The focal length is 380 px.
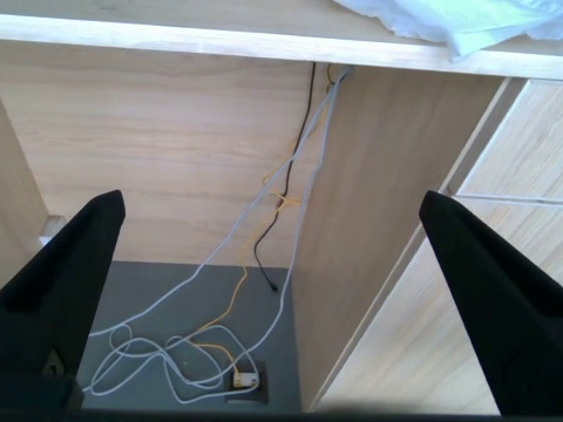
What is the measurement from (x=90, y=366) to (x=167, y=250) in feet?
1.284

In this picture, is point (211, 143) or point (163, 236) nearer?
point (211, 143)

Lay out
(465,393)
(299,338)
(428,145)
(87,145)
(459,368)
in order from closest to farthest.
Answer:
1. (428,145)
2. (459,368)
3. (465,393)
4. (87,145)
5. (299,338)

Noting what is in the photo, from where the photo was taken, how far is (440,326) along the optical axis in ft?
2.034

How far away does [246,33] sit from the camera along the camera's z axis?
28.5 cm

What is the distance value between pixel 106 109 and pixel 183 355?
683 mm

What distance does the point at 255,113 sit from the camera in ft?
2.978

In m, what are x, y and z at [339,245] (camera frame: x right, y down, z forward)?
(0.115, 0.069, 0.794)

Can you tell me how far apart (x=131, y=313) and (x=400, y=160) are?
3.034 ft

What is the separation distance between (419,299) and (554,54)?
343 millimetres

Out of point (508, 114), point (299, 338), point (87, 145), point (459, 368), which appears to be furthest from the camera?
point (299, 338)

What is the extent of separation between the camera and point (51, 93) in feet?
2.760

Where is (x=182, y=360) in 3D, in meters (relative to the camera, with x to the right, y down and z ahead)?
(-0.274, 0.418, 1.082)

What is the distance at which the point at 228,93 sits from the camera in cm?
87.0

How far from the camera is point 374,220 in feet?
2.056

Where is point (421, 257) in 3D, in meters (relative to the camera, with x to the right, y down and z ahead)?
(0.169, 0.057, 0.496)

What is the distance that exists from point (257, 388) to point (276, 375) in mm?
63

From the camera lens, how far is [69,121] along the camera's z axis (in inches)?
35.11

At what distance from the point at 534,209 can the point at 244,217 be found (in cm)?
79.7

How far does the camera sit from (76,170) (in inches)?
39.18

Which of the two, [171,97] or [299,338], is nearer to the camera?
[171,97]

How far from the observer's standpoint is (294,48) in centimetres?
29.5

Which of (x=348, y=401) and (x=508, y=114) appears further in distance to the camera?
(x=348, y=401)
